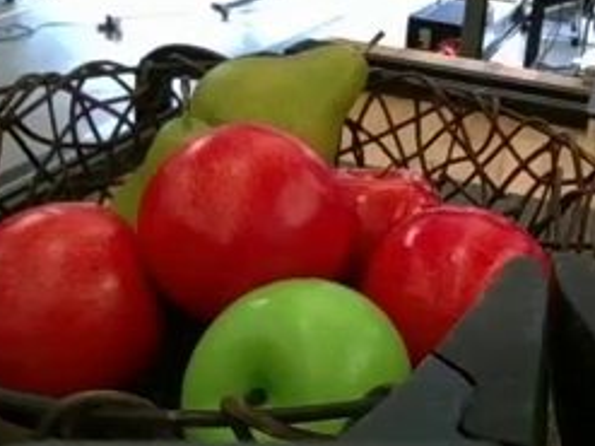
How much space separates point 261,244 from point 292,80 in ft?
0.422

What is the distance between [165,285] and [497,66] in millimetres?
553

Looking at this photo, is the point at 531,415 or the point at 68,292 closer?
the point at 531,415

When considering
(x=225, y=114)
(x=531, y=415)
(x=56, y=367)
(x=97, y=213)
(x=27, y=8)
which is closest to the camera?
(x=531, y=415)

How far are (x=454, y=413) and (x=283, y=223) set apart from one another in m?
0.253

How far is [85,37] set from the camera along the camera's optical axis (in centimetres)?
370.7

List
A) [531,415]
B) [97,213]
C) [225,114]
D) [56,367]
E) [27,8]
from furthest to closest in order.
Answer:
[27,8] > [225,114] > [97,213] > [56,367] > [531,415]

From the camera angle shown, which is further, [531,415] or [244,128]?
[244,128]

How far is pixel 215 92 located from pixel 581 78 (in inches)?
19.17

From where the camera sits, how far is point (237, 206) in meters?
0.311

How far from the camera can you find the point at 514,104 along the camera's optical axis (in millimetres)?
722

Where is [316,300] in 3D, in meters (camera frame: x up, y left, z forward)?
(-0.027, -0.008, 0.285)

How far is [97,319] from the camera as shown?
31.7 cm

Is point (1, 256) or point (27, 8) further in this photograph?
point (27, 8)

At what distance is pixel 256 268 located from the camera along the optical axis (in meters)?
0.311

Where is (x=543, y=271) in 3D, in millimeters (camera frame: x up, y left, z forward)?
(-6, -31, 96)

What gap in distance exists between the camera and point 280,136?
339mm

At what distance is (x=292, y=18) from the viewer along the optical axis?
3.629m

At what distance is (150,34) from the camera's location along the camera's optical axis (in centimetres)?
354.2

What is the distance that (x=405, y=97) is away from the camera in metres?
0.731

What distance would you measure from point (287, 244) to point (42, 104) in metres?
0.185

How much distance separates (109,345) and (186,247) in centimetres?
4.7

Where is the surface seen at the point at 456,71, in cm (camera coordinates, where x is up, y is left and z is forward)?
(15.1, -15.8, 75.9)
